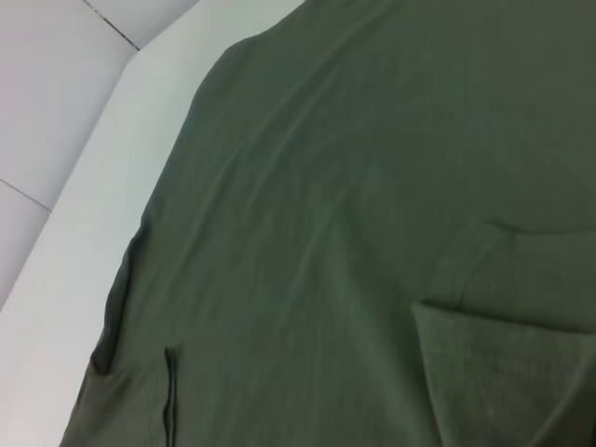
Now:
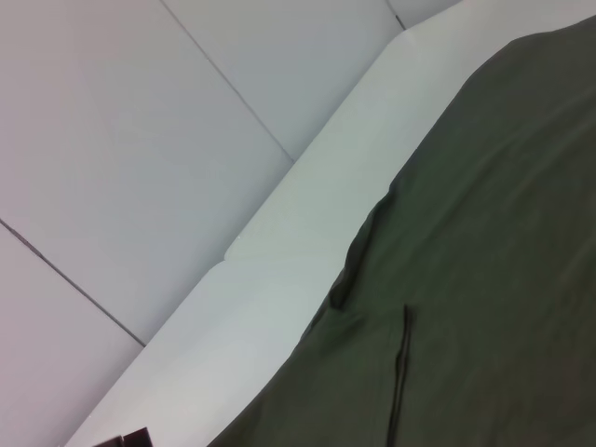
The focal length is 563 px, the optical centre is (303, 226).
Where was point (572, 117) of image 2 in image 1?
[285, 117]
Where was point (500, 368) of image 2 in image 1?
[256, 391]
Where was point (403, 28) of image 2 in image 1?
[137, 49]
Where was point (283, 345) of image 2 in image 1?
[57, 430]
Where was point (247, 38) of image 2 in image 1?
out of view
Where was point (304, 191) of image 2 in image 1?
[62, 243]
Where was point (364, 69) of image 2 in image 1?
[105, 97]
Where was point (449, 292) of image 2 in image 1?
[205, 322]
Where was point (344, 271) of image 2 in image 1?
[105, 328]
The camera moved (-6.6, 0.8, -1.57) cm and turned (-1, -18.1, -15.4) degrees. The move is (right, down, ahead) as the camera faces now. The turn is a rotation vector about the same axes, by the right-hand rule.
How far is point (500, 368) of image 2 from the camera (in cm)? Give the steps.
Match in image 1: (256, 391)
Lens distortion: small
Without the rotation = (256, 391) rotated by (1, 18.1, 15.4) degrees = (392, 388)
Disparity in x = 392 - 500 = -108 px
Pixels from centre = 392 - 303 = 89 px
Depth = (focal length * move right - pixels from centre * move ahead) / disparity = (563 * (-6.6) - 89 * (-1.57)) / (-108) = (-3715.8 - (-139.73)) / (-108) = -3576.07 / (-108) = 33.1 cm
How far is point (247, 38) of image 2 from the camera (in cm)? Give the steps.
Match in image 1: out of view, so can't triangulate
Depth ≈ 93.0 cm
